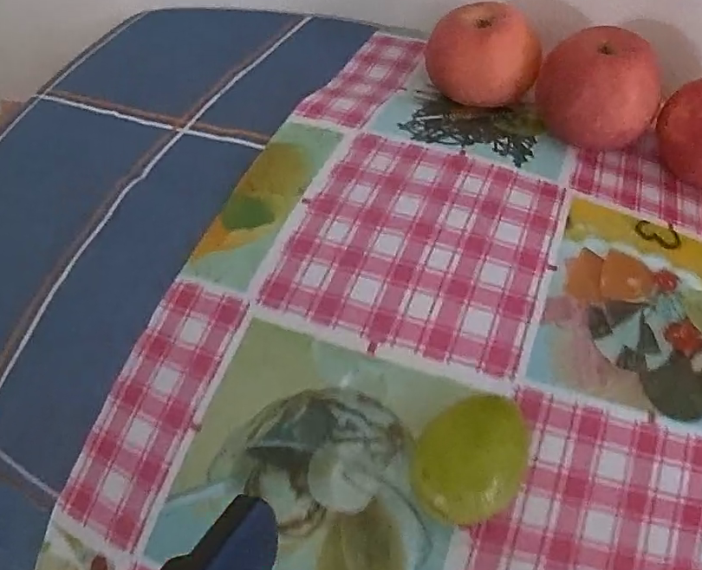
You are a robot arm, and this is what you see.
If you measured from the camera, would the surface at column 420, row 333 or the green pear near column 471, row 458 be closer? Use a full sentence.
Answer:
In the comparison between the surface at column 420, row 333 and the green pear near column 471, row 458, the closer to the camera is the green pear near column 471, row 458.
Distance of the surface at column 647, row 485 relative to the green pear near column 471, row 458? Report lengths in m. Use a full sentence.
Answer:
The estimated distance from the surface at column 647, row 485 to the green pear near column 471, row 458 is 0.081 metres.
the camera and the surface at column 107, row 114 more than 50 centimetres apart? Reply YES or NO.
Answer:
NO
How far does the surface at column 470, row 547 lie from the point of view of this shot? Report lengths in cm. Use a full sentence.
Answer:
The estimated depth of the surface at column 470, row 547 from the camera is 17.5 centimetres.
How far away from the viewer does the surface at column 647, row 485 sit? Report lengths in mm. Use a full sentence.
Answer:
The camera is separated from the surface at column 647, row 485 by 176 millimetres.
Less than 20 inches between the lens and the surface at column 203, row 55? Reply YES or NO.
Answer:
YES
